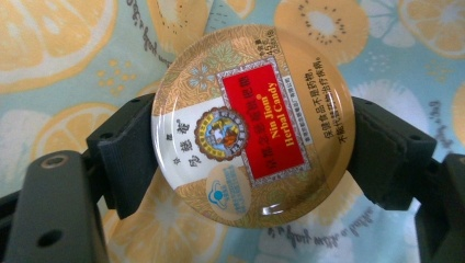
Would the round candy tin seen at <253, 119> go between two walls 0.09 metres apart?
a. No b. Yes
b

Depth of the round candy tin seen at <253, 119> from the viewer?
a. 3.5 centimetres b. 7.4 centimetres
b

